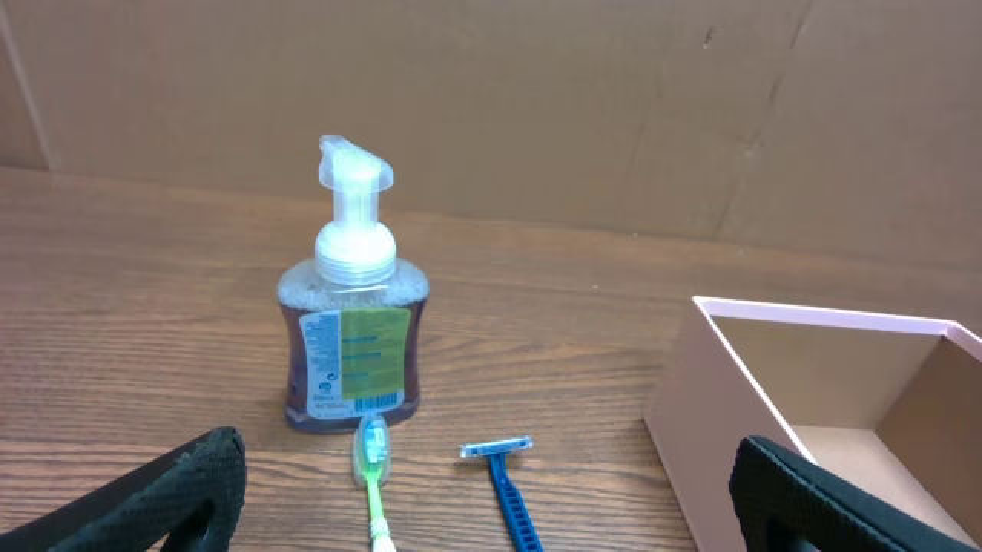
the toothbrush at column 370, row 454 left/right of gripper ... left
the box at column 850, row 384 left/right of gripper ... right
the soap bottle left/right of gripper ... left
the box forward separation from fingertips along the gripper's pointing direction (millimetres) ... 208
the blue razor distance from fingertips (millimetres) ... 211
remaining stroke from fingertips to the toothbrush at column 370, row 454 (millimetres) ... 133
the soap bottle range from camera (millimetres) ... 258
